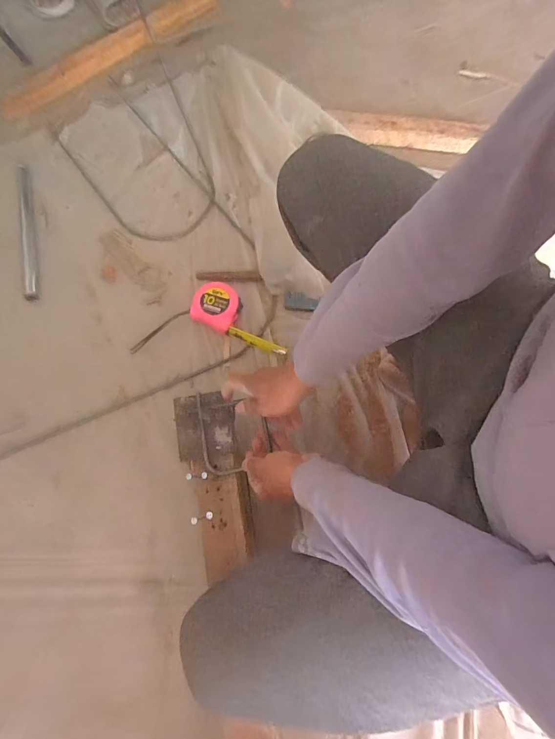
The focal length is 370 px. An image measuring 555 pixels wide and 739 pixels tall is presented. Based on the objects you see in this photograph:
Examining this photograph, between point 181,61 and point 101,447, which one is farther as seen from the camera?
point 181,61

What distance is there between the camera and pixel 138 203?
2.617 feet

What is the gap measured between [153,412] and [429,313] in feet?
1.56

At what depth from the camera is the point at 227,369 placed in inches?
25.54

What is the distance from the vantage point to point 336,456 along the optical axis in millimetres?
587

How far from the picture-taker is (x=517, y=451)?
252mm

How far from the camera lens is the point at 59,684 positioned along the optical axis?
502 millimetres

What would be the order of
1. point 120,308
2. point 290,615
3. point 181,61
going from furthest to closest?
1. point 181,61
2. point 120,308
3. point 290,615

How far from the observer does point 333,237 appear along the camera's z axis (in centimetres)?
40.0

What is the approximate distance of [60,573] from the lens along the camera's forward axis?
0.54 m

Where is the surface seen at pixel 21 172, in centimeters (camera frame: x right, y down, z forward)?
(-54.2, -41.9, 77.6)

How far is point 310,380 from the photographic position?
42.3cm

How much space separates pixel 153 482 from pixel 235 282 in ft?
1.30

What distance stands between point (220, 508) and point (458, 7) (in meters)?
1.43

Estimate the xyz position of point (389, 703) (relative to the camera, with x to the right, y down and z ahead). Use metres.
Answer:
(0.089, 0.268, 0.293)

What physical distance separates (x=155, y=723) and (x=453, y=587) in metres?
0.48

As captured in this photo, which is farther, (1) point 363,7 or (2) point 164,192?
(1) point 363,7

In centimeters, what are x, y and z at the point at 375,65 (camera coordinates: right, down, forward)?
(26.9, -83.4, 100.2)

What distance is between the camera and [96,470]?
0.60m

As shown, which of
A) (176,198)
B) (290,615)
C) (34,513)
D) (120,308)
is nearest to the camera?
(290,615)

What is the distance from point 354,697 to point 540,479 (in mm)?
233

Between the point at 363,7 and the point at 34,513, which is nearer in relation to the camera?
the point at 34,513

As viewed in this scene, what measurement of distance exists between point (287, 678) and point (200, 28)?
1334mm
